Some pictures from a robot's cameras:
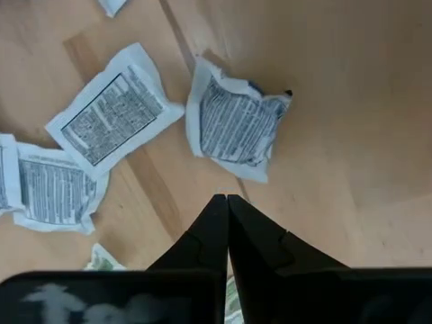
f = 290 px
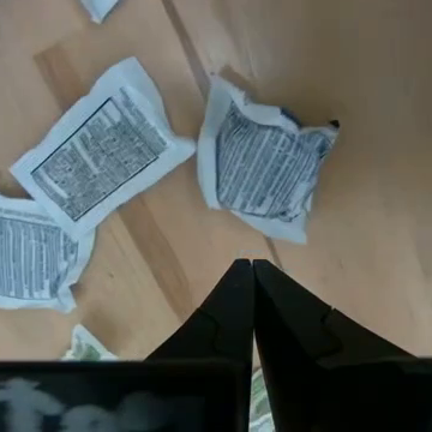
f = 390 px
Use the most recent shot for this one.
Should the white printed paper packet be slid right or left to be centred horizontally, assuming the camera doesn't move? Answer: right
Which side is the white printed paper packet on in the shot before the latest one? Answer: left
